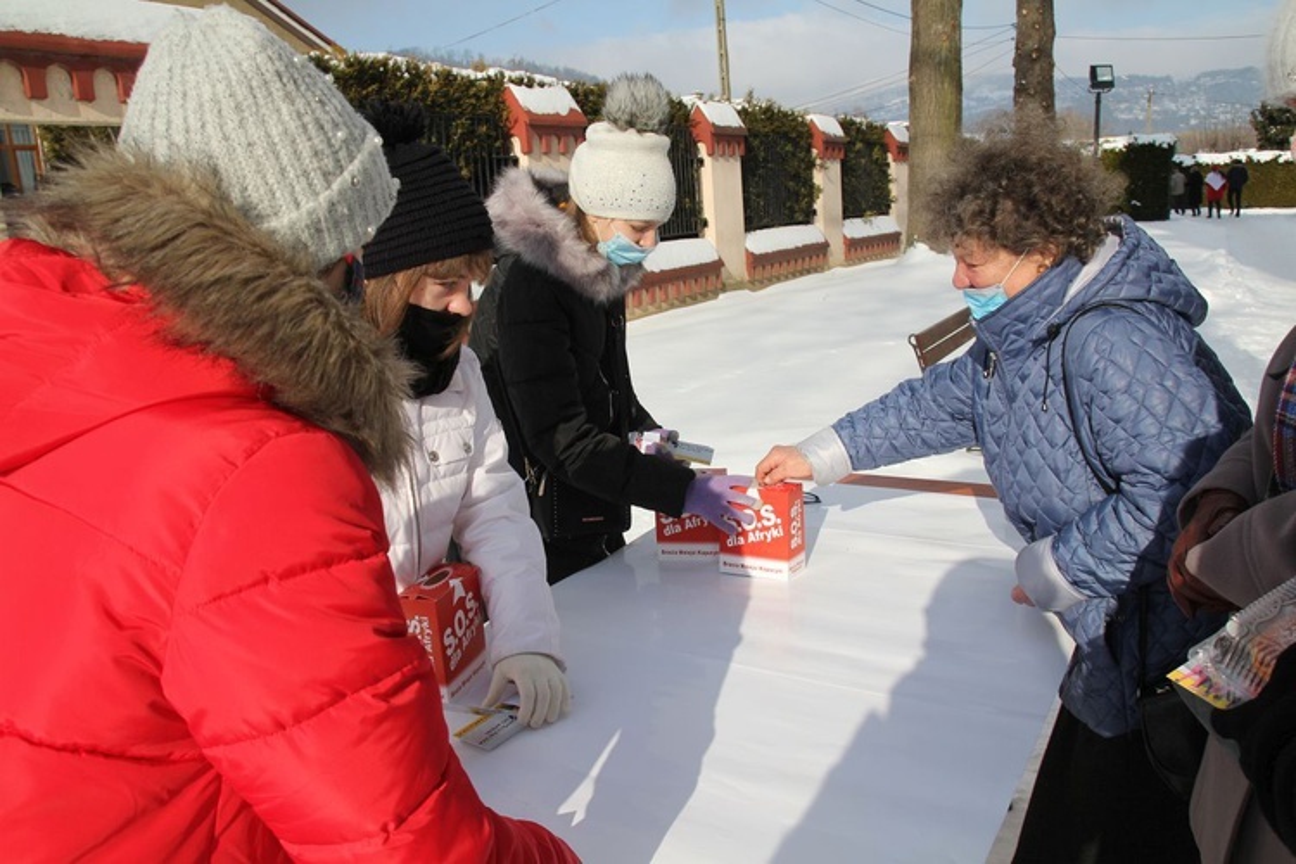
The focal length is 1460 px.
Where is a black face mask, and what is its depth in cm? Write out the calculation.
Pixel: (432, 346)
Edges: (431, 310), (434, 393)
Apparent size = √((434 - 431)² + (393 - 310)²) = 83 px
Actual size ≈ 13.9 cm
Distance from the camera = focal length · actual size / apparent size = 1460 · 13.9 / 83 = 244.5 cm
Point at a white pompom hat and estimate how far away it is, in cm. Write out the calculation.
Pixel: (626, 156)
Edges: (617, 218), (638, 76)
Apparent size = √((638 - 617)² + (218 - 76)²) = 144 px
Actual size ≈ 31.6 cm
Distance from the camera = focal length · actual size / apparent size = 1460 · 31.6 / 144 = 320.4 cm
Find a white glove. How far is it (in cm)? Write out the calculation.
Pixel: (533, 686)
Edges: (496, 664), (567, 709)
Apparent size = √((567 - 496)² + (709 - 664)²) = 84 px
Actual size ≈ 13.4 cm
Distance from the camera = focal length · actual size / apparent size = 1460 · 13.4 / 84 = 232.9 cm
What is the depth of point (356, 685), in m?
1.582
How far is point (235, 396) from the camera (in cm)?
162.2
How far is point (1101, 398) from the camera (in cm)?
236.1
